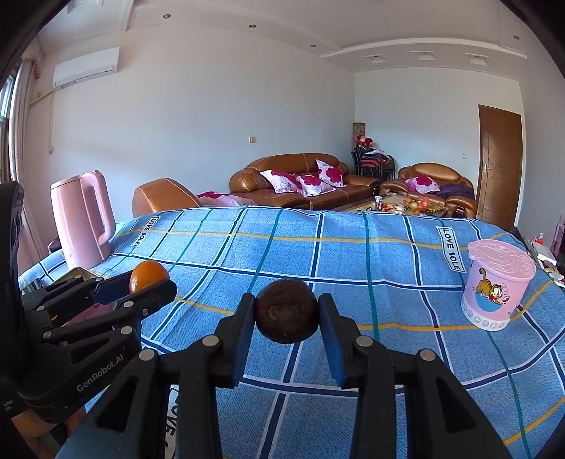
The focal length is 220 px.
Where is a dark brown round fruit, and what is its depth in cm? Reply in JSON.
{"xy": [287, 311], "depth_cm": 10.9}
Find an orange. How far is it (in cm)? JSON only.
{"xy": [147, 275], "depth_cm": 13.8}
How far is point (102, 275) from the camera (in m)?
0.31
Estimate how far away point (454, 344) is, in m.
0.16
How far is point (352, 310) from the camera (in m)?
0.23
